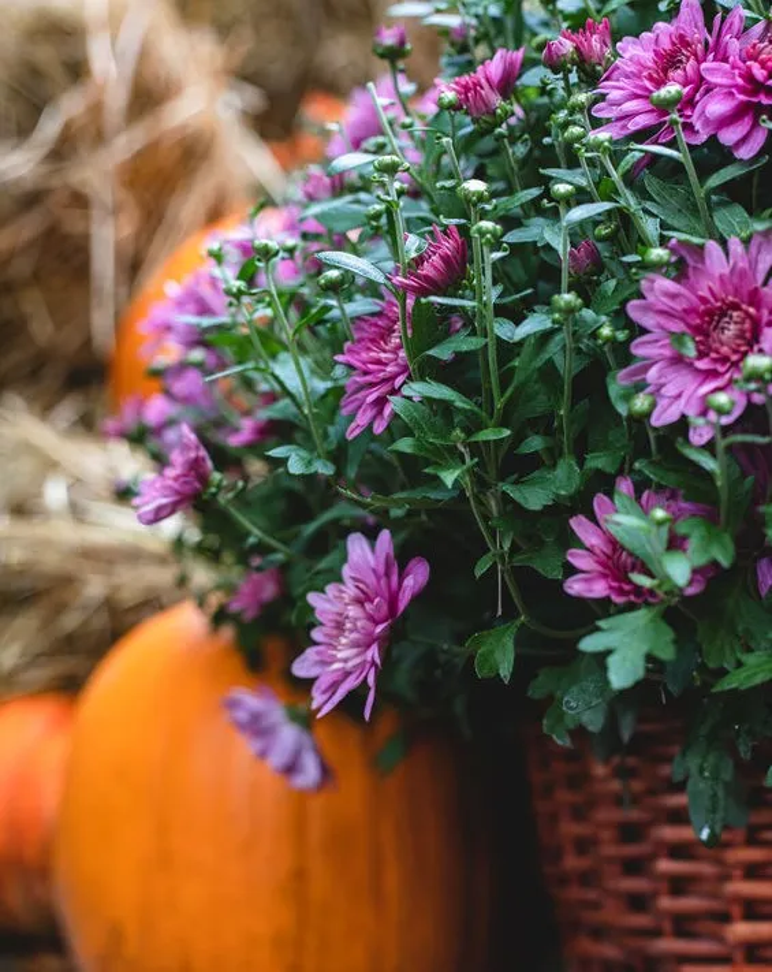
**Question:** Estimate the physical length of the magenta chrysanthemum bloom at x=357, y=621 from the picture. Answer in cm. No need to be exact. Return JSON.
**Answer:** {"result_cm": 6}

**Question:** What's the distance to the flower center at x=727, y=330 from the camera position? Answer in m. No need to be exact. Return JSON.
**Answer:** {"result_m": 0.51}

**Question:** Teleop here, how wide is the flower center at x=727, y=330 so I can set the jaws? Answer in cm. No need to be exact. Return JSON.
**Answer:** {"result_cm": 2}

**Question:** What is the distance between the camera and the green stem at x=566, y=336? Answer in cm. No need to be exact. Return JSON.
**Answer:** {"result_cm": 53}

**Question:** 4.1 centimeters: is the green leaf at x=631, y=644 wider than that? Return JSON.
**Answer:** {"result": false}

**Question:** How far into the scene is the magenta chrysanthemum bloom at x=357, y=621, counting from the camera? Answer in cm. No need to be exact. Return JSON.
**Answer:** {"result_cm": 57}

